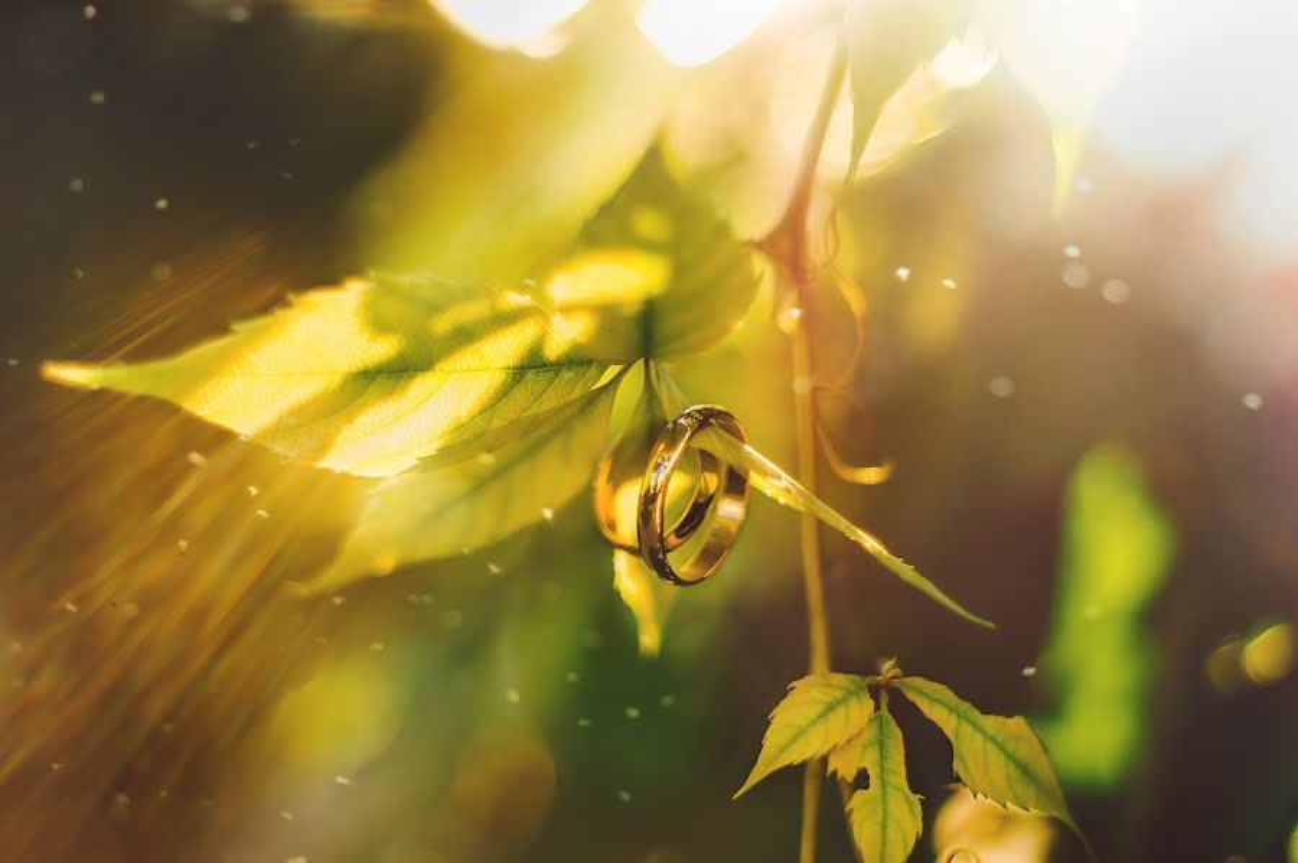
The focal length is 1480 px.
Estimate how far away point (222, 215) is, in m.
0.18
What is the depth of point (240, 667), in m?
0.19
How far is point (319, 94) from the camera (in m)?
0.18
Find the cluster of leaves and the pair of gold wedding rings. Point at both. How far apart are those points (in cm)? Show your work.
Cluster of leaves: pixel (485, 390), depth ≈ 17.6 cm
Pair of gold wedding rings: pixel (695, 515), depth ≈ 19.2 cm
Difference across the image ≈ 3.0 cm
Depth difference = 19.2 - 17.6 = 1.6 cm
Straight-line distance = sqrt(difference across the image^2 + depth difference^2) = sqrt(3.0^2 + 1.6^2) = 3.4 cm
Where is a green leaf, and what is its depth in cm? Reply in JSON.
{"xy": [372, 373], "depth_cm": 17.0}
